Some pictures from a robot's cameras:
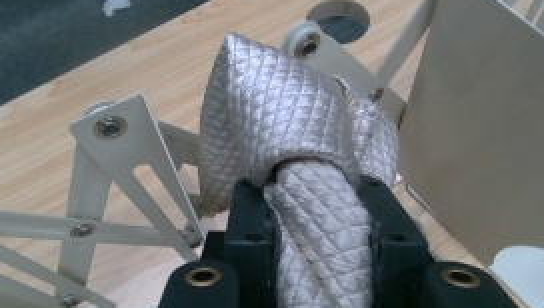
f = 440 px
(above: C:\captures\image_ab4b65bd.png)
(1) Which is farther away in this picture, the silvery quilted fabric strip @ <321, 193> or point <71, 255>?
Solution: point <71, 255>
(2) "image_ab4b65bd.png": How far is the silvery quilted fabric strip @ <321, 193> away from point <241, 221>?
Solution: 0.017 m
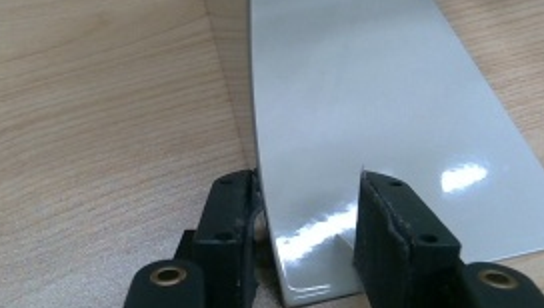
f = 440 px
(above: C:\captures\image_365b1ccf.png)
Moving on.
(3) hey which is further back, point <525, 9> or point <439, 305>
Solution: point <525, 9>
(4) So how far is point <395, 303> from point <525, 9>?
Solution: 0.152 m
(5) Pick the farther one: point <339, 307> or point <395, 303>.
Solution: point <339, 307>
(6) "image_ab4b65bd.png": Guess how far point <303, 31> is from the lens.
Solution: 0.118 m
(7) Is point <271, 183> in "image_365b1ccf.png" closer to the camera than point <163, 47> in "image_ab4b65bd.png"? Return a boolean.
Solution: true
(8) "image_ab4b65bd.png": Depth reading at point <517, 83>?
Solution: 0.145 m
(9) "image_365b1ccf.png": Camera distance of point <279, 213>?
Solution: 0.117 m
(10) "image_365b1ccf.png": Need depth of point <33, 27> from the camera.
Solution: 0.155 m
